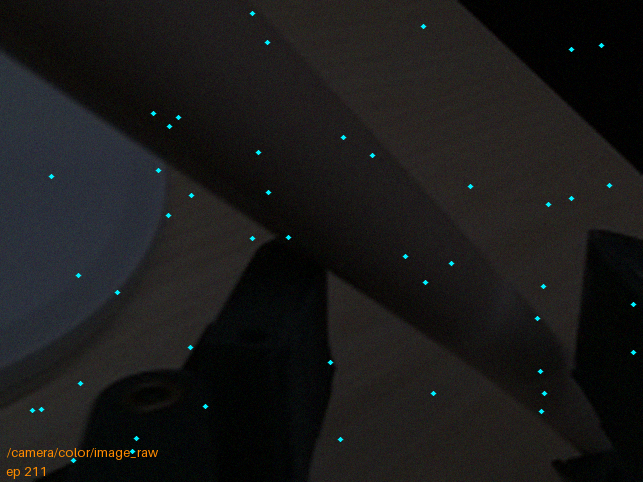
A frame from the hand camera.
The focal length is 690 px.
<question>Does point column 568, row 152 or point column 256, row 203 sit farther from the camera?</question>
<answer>point column 568, row 152</answer>
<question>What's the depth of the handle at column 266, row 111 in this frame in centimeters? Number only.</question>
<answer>7.5</answer>
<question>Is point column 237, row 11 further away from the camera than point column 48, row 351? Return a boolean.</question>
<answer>false</answer>
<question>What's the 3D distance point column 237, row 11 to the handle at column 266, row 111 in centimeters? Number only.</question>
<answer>1.0</answer>
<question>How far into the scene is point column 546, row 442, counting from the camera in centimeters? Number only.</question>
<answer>26.6</answer>
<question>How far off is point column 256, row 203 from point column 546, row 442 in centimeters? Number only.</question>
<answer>22.5</answer>
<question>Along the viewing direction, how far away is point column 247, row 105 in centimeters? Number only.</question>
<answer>7.3</answer>
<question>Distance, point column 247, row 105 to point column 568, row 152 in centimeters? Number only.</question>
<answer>40.7</answer>
